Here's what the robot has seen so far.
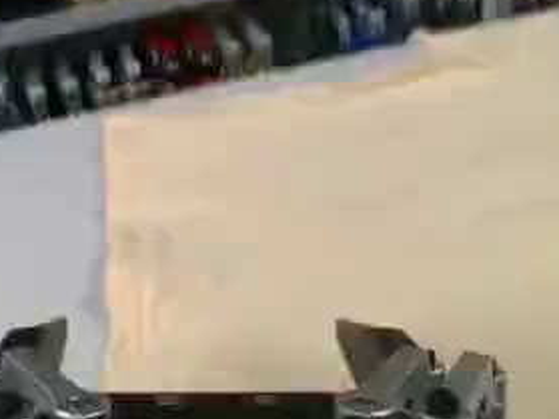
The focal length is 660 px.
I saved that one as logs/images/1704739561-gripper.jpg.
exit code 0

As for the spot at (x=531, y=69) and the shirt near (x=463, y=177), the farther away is the spot at (x=531, y=69).
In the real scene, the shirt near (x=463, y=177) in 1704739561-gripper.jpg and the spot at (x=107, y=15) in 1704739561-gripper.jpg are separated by 100.2 centimetres, point to point.
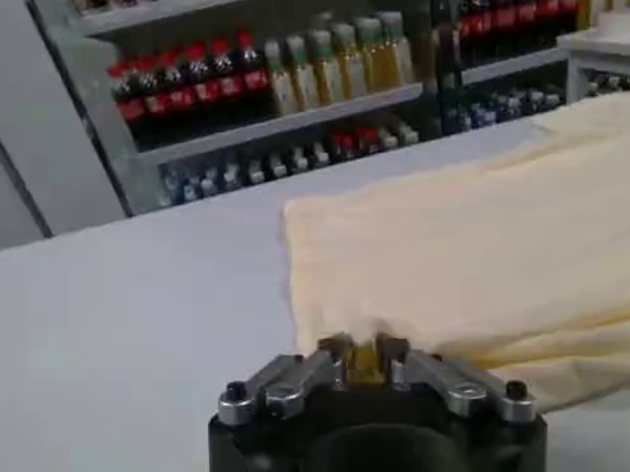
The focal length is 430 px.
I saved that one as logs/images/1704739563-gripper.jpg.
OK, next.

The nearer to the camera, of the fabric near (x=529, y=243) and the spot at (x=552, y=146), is the fabric near (x=529, y=243).
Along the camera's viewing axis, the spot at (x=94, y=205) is 194.0 centimetres out.
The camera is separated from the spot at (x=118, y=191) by 119.9 centimetres.
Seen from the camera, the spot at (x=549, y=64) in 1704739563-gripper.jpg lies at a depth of 141.8 centimetres.
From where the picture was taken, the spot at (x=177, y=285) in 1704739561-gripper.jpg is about 39.5 centimetres away.
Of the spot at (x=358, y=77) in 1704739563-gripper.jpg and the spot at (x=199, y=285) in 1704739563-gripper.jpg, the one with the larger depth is the spot at (x=358, y=77) in 1704739563-gripper.jpg.
